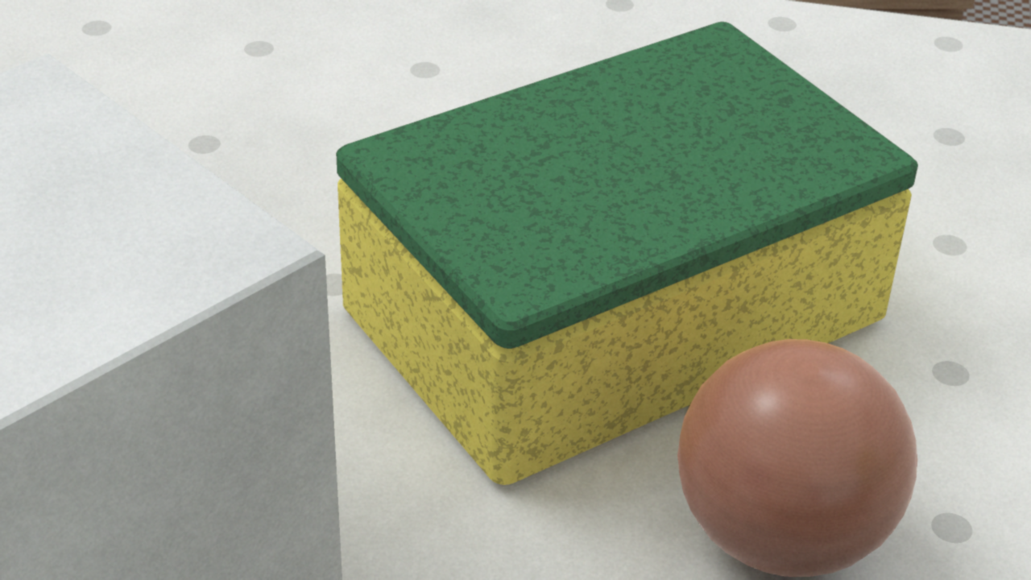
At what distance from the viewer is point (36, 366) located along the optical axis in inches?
8.63

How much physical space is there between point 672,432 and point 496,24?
0.487 feet

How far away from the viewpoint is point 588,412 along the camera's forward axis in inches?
12.30

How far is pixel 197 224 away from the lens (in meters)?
0.243

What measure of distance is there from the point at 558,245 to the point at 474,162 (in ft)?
0.094

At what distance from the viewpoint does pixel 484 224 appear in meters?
0.308

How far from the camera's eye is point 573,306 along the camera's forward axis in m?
0.293

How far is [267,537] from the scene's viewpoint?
10.31 inches

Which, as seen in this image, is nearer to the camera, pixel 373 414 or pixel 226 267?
pixel 226 267

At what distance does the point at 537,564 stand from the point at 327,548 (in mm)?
42

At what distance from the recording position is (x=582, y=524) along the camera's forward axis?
0.308m

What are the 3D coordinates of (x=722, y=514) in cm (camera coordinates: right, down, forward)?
(3.4, 3.6, 28.2)

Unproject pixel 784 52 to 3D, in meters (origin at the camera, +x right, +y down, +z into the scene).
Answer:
(0.066, -0.059, 0.430)

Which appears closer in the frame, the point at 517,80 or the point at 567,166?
the point at 567,166

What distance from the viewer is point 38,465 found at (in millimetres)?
219

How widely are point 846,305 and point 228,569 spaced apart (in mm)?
140

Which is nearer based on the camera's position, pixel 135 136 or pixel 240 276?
pixel 240 276
